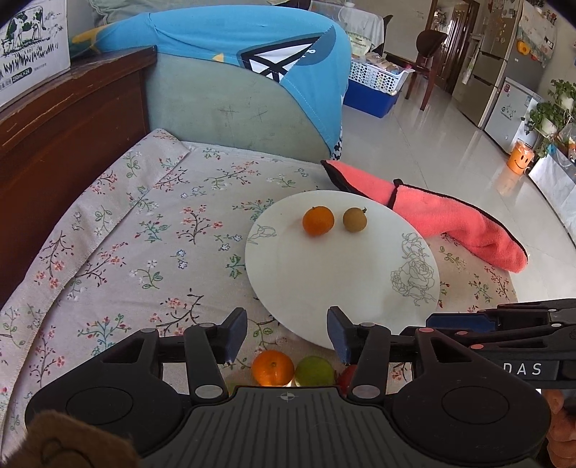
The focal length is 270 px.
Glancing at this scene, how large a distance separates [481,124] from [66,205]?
131.36 inches

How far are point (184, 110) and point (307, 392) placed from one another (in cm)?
43.7

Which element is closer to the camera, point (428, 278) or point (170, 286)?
point (170, 286)

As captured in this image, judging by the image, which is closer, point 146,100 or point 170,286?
point 170,286

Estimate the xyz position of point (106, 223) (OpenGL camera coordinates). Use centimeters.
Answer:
(-20.9, 3.0, -25.7)

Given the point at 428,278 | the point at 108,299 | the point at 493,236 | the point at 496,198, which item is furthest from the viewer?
the point at 496,198

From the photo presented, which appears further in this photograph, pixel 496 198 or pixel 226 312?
pixel 496 198

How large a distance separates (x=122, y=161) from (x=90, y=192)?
0.222 ft

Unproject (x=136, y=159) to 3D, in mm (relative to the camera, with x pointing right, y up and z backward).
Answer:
(-206, 121, -308)

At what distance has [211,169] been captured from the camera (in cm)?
37.0

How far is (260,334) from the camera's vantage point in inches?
8.36

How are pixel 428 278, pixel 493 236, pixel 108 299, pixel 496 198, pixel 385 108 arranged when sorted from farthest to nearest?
pixel 385 108, pixel 496 198, pixel 493 236, pixel 428 278, pixel 108 299

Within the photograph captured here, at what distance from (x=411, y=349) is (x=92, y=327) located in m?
0.247

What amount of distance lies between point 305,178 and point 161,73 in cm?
28.9

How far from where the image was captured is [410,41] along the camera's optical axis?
194.4cm

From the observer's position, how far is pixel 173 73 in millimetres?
320

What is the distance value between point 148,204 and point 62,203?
115 mm

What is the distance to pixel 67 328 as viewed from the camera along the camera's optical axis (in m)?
0.181

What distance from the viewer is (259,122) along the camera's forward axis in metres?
0.377

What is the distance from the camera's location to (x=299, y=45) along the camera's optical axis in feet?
0.927

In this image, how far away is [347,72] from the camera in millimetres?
320

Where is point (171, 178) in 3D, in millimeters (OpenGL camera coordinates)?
(-168, 102, -350)

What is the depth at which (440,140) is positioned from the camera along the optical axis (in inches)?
61.00
